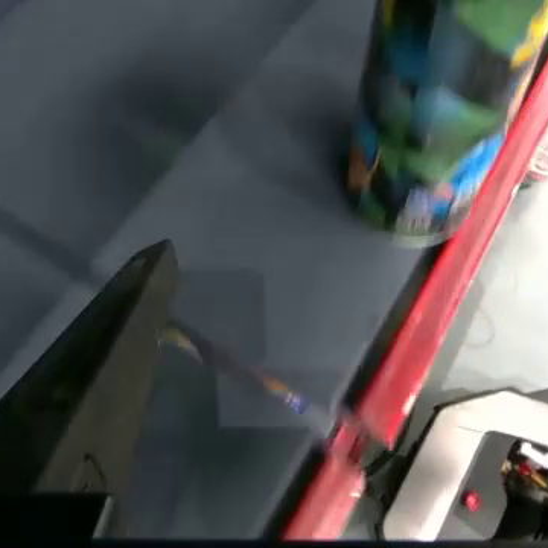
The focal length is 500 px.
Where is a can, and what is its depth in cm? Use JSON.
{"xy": [452, 52], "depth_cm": 15.1}
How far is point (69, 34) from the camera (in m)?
0.297
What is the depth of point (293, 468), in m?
0.209
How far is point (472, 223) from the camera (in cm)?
26.8
